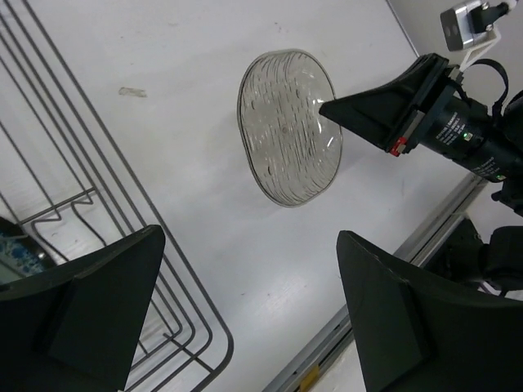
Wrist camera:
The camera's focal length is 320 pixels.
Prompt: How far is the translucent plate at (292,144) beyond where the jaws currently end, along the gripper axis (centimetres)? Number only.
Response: 15.7

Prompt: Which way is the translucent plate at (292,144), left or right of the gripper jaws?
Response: right

